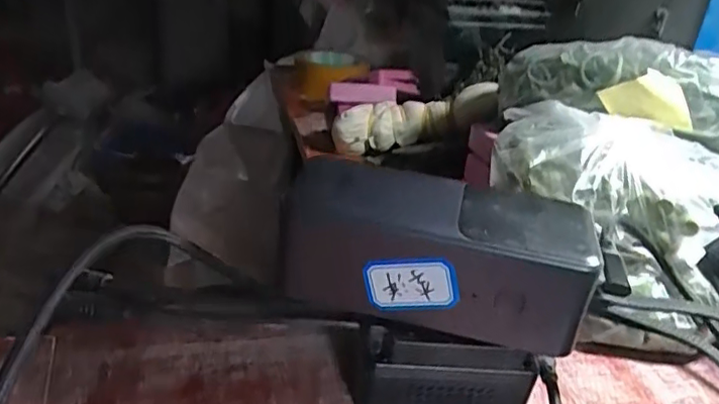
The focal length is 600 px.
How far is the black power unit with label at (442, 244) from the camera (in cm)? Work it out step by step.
Edges: (287, 221), (595, 286)
True size ≈ 13.6 cm
Size in pixels = √((595 - 287)² + (286 - 221)²) = 315 px
Depth = focal length · true size / size in pixels = 600 · 13.6 / 315 = 25.9 cm
